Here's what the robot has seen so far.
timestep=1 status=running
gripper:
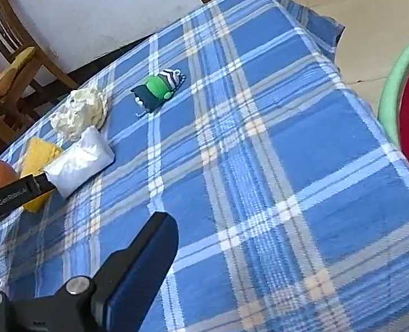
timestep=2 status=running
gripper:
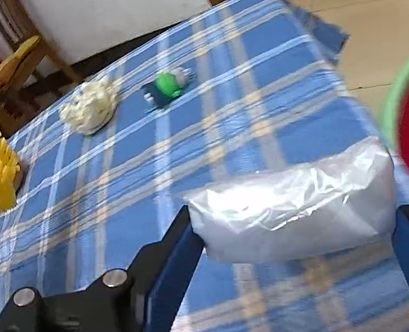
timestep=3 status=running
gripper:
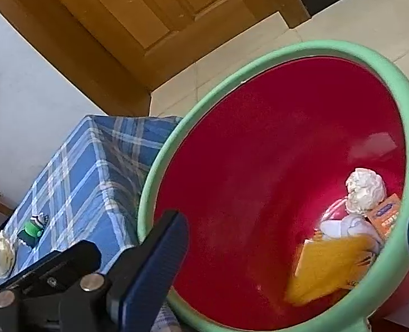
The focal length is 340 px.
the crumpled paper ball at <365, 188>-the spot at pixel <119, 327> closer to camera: the spot at pixel <119, 327>
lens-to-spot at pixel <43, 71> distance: 1.35 m
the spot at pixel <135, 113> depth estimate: 1.59 m
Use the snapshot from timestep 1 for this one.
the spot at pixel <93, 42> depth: 1.71 m
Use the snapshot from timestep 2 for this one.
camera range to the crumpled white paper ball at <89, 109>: 0.33 m
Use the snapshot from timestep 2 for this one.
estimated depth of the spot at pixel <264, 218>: 0.10 m
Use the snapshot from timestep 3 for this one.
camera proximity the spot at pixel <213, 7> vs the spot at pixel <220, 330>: the spot at pixel <220, 330>
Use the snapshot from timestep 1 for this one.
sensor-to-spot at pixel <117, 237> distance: 0.24 m
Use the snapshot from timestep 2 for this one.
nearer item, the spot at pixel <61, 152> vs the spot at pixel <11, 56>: the spot at pixel <61, 152>
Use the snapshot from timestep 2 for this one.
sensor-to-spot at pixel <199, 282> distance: 0.20 m
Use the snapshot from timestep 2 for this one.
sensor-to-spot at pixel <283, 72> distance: 0.26 m
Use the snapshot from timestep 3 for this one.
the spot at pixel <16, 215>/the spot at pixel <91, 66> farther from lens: the spot at pixel <91, 66>
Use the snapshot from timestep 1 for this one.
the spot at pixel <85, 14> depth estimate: 1.55 m
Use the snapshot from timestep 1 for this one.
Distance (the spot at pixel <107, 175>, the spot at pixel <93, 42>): 1.65 m
